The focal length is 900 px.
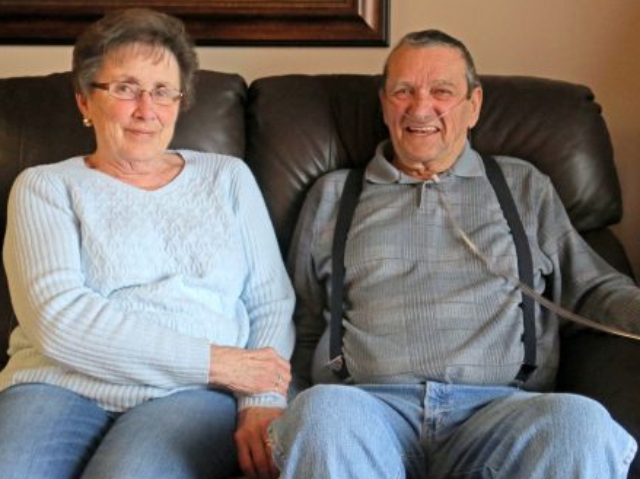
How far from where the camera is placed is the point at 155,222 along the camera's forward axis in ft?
5.02

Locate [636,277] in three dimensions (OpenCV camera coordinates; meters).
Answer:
(0.78, 0.09, 2.21)

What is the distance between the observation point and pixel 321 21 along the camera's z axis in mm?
2123

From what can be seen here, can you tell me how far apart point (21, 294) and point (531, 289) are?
33.5 inches

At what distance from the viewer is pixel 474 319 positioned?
152 centimetres

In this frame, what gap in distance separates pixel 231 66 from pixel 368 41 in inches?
13.1

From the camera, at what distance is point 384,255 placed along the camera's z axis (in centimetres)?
159

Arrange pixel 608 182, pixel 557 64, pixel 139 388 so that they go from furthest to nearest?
pixel 557 64 > pixel 608 182 > pixel 139 388

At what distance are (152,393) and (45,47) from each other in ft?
3.58

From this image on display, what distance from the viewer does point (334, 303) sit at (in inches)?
62.8

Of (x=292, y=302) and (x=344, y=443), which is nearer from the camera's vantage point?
(x=344, y=443)

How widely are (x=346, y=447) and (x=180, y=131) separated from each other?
2.82ft

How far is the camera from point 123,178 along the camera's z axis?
1.58 meters

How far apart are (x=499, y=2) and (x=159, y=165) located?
0.97 m

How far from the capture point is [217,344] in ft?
4.92

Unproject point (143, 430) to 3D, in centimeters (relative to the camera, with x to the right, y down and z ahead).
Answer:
(-26, 28, 131)

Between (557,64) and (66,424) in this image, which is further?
(557,64)

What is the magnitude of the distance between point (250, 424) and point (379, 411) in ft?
0.72

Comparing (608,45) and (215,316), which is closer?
(215,316)

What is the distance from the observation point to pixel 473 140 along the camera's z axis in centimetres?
180

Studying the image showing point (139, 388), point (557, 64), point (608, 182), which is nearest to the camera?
point (139, 388)

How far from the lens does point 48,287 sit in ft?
4.72

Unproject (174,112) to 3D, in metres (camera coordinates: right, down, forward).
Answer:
(-0.25, -0.22, 1.58)
